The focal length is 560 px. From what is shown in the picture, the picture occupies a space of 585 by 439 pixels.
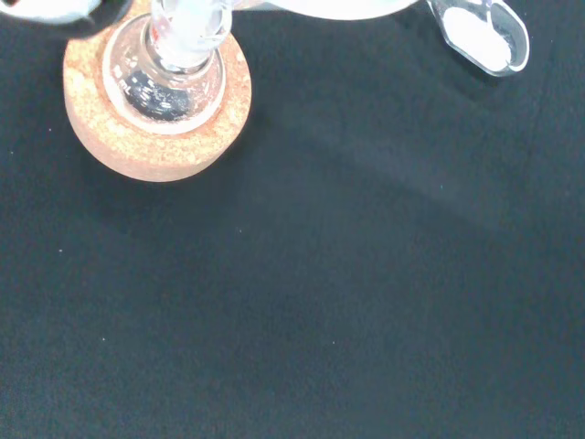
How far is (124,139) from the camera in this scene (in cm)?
23.2

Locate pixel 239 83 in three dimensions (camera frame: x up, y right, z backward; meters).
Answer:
(0.062, -0.025, -0.253)

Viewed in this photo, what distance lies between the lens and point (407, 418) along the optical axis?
29.3 centimetres

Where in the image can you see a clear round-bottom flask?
(164, 77)

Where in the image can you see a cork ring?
(155,145)

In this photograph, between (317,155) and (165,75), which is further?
(317,155)

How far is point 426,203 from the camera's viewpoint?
1.037 ft

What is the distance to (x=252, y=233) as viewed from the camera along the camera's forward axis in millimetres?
277

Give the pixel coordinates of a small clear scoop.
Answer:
(482, 34)

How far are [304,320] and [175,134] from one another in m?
0.11

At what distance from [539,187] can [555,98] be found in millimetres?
63

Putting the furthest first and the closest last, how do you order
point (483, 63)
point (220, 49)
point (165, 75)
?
point (483, 63) → point (220, 49) → point (165, 75)

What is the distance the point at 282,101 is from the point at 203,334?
126 mm

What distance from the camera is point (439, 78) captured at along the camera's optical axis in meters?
0.33

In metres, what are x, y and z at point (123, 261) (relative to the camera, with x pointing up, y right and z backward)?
(-0.018, -0.077, -0.253)

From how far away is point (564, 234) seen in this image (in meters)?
0.35

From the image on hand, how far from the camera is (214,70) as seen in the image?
9.33 inches

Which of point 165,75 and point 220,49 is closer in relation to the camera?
point 165,75

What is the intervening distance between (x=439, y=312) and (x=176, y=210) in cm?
15.3

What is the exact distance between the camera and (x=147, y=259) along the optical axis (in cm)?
25.7
